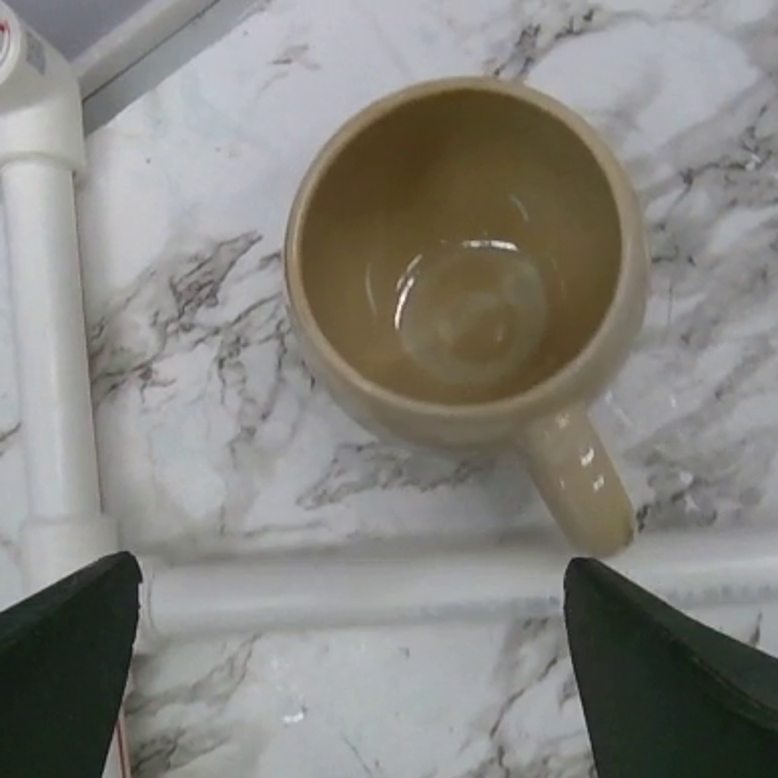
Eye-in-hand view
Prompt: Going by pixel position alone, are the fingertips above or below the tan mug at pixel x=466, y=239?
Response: In the photo, the fingertips are below the tan mug at pixel x=466, y=239.

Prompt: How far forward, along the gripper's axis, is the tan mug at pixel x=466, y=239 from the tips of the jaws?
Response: 13.0 cm from the fingertips.

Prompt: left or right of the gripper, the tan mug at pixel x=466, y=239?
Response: Confirmed: right.

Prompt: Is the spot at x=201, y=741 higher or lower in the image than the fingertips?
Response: In the image, the spot at x=201, y=741 appears lower than the fingertips.

